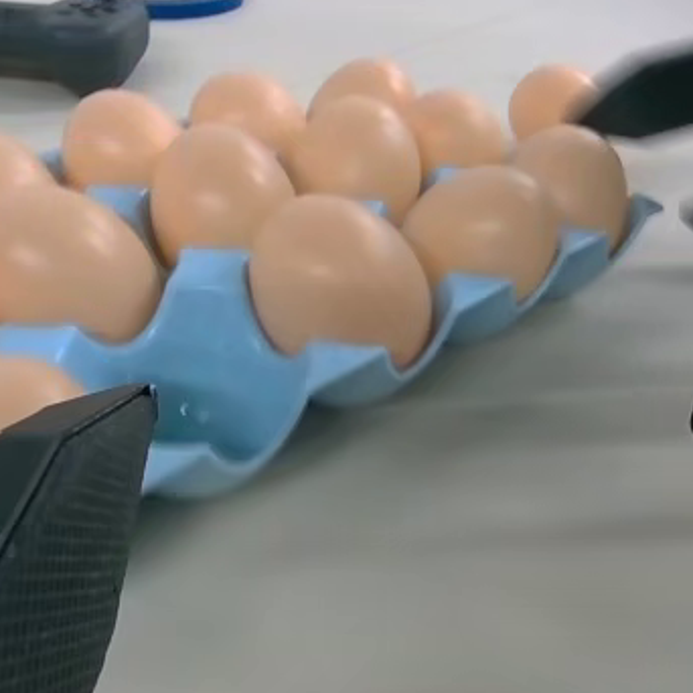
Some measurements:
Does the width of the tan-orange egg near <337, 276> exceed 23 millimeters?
Yes
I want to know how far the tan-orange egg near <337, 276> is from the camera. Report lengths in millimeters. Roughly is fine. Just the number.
181
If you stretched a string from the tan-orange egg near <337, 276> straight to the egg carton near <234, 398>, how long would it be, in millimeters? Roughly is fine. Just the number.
39
